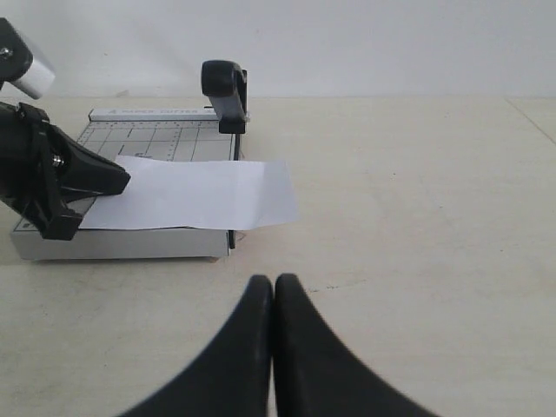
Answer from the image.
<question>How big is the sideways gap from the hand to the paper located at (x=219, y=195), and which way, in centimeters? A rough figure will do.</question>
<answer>left: 5 cm</answer>
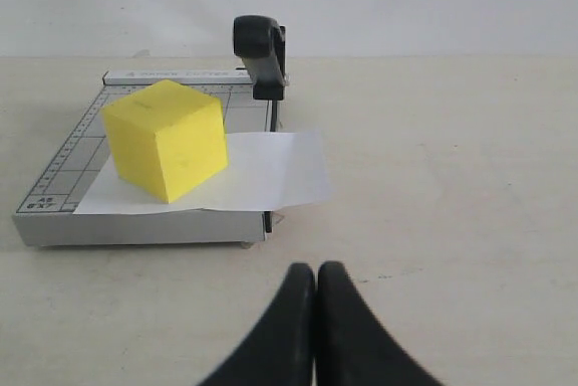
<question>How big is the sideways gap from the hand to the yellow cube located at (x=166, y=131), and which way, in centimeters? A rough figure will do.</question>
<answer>left: 10 cm</answer>
